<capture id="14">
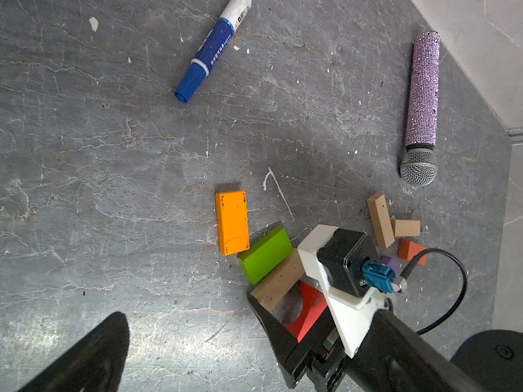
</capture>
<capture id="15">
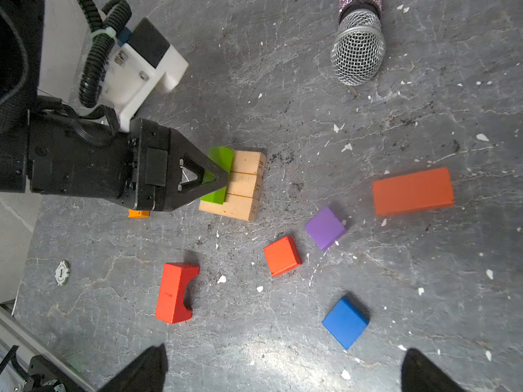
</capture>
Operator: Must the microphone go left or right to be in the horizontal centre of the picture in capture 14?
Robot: left
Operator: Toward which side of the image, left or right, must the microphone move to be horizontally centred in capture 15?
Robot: left
